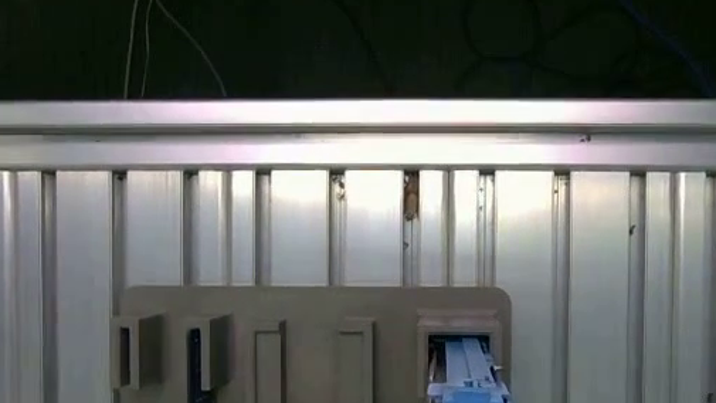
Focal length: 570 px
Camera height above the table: 30 cm
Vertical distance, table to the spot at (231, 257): 0 cm
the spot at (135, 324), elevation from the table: 3 cm
